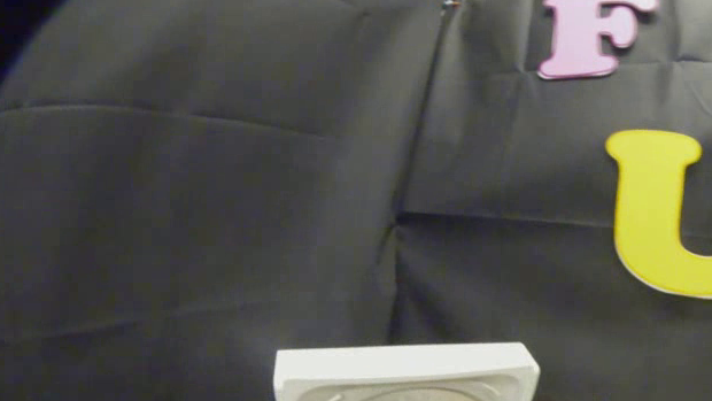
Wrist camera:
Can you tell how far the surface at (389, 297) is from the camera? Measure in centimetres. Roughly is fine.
90 cm
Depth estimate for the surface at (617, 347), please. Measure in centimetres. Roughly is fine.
49 cm
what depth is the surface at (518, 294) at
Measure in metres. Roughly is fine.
0.68 m
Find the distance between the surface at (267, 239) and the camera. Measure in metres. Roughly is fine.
0.76 m
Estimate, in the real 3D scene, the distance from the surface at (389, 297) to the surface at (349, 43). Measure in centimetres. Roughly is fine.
74 cm
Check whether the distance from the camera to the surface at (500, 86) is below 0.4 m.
no
